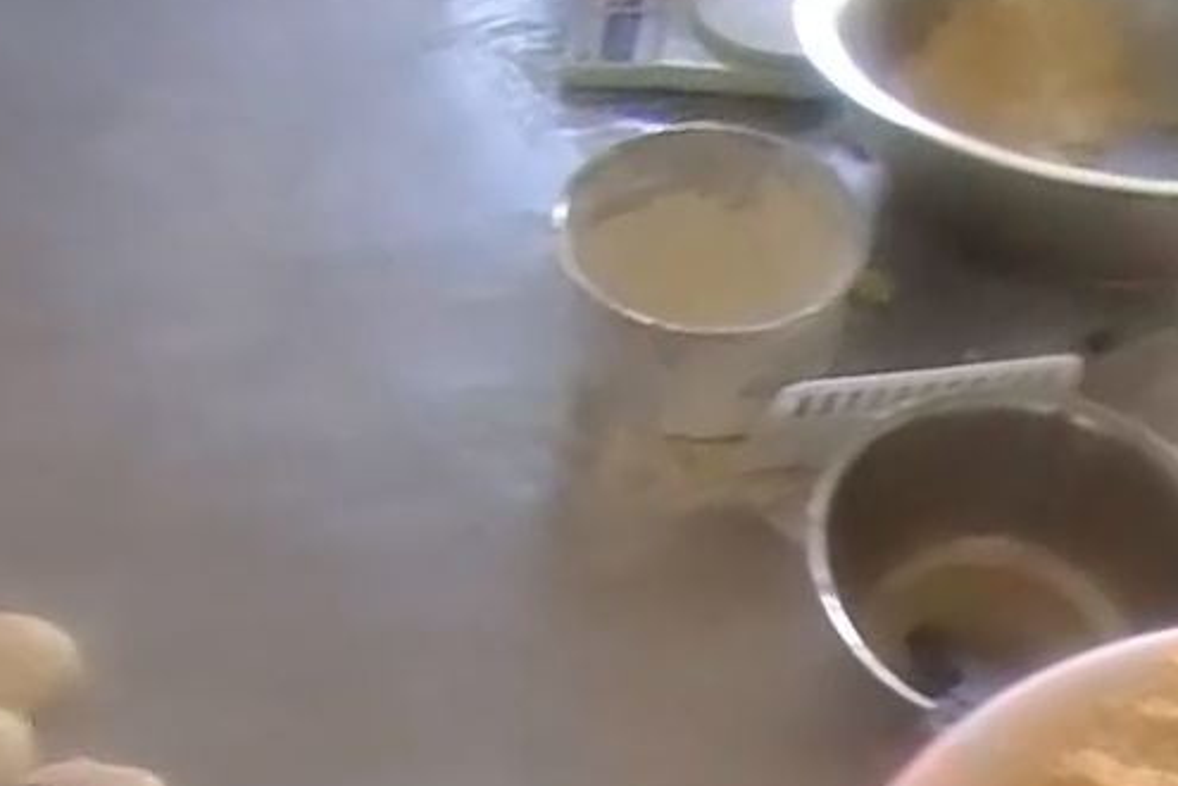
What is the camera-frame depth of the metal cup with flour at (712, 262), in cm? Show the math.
Edge pixels: (556, 239), (873, 239)
Actual size parallel to the image plane ≈ 16.3 cm
Size in pixels = 873 - 556 = 317 px
Focal length ≈ 1460 px
Distance = focal length · actual size / size in pixels = 1460 · 16.3 / 317 = 75.1 cm
